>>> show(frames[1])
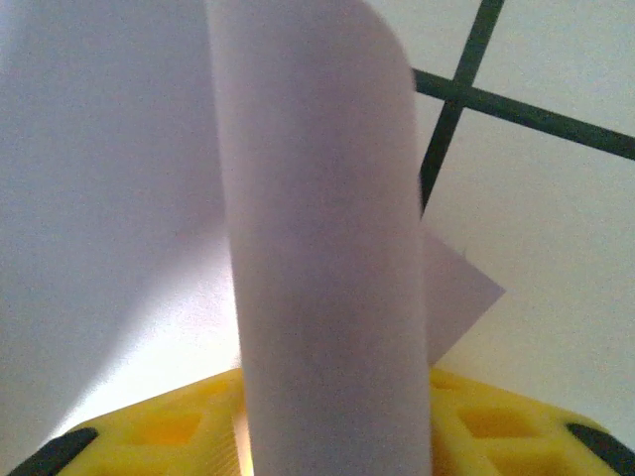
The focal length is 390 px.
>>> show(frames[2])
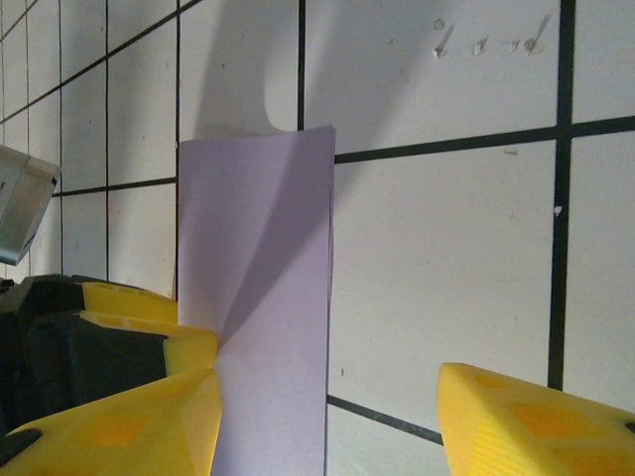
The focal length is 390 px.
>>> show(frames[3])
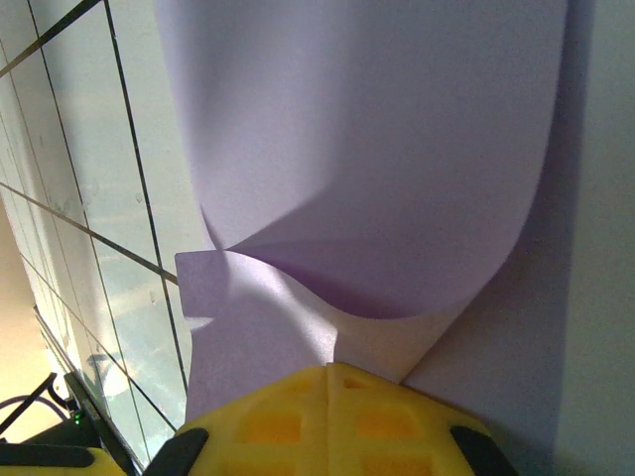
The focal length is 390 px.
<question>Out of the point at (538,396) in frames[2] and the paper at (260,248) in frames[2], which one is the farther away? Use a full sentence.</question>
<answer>Checking the point at (538,396) in frames[2] against the paper at (260,248) in frames[2], the farther from the camera turns out to be the paper at (260,248) in frames[2].</answer>
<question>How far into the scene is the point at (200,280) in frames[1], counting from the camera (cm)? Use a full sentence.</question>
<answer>Measured from the camera, the point at (200,280) in frames[1] is 9.3 centimeters away.</answer>
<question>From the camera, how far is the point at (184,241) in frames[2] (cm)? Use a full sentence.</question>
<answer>Relative to the camera, the point at (184,241) in frames[2] sits at a depth of 23.2 centimeters.</answer>
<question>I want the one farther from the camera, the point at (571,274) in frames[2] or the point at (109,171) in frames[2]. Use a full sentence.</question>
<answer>Between the point at (571,274) in frames[2] and the point at (109,171) in frames[2], the one lying at greater depth is the point at (109,171) in frames[2].</answer>
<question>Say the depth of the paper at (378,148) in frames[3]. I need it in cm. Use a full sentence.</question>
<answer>From the look of it, the paper at (378,148) in frames[3] is 6.7 centimeters from the camera.</answer>
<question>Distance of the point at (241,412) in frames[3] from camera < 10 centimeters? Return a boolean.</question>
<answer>true</answer>
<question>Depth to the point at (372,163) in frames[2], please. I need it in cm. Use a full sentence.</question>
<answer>From the look of it, the point at (372,163) in frames[2] is 14.9 centimeters from the camera.</answer>
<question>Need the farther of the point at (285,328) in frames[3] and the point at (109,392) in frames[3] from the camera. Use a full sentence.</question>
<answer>Seen from the camera, of the point at (285,328) in frames[3] and the point at (109,392) in frames[3] the further one is the point at (109,392) in frames[3].</answer>
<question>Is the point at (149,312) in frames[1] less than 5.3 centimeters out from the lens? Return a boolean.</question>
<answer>false</answer>
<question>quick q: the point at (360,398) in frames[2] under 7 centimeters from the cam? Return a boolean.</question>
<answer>false</answer>
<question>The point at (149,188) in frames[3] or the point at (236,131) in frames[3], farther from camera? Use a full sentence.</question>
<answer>From the camera's viewpoint, the farther of the point at (149,188) in frames[3] and the point at (236,131) in frames[3] is the point at (149,188) in frames[3].</answer>
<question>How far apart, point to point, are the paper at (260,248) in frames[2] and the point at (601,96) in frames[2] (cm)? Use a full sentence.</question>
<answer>Going straight from the paper at (260,248) in frames[2] to the point at (601,96) in frames[2] covers 14.1 centimeters.</answer>
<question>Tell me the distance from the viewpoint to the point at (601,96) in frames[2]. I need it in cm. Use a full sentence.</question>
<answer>From the lens, the point at (601,96) in frames[2] is about 10.4 centimeters away.</answer>
